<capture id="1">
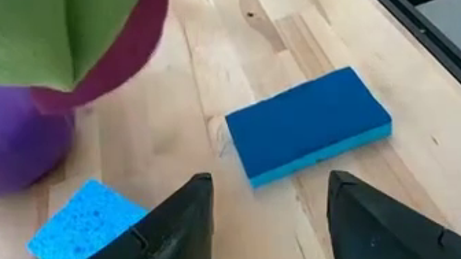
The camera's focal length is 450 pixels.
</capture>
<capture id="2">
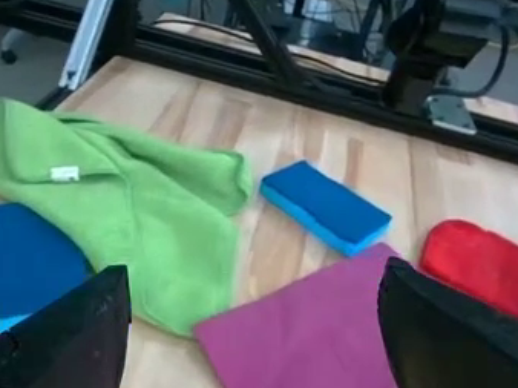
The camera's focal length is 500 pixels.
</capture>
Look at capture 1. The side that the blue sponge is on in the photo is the right.
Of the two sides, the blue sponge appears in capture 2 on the right.
